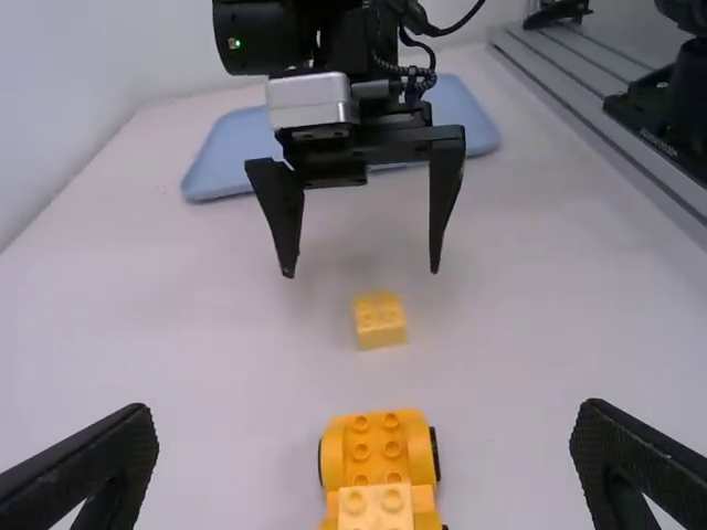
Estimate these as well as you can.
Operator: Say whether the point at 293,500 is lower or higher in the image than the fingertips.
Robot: lower
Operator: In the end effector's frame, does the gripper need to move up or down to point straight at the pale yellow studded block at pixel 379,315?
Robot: down
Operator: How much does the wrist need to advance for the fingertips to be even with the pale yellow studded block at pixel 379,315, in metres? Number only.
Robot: 0.183
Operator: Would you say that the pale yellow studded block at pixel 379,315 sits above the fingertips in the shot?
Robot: yes
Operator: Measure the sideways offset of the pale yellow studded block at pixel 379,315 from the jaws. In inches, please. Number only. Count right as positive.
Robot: 0.4
